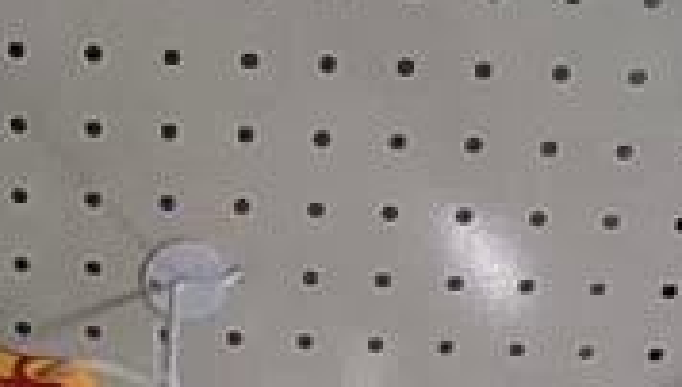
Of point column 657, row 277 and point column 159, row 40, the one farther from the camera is point column 657, row 277.
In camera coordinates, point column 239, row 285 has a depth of 34 cm.
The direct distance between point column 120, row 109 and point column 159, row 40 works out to 3 cm.
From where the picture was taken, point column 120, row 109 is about 30 cm away.
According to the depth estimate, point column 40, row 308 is 33 cm from the camera.
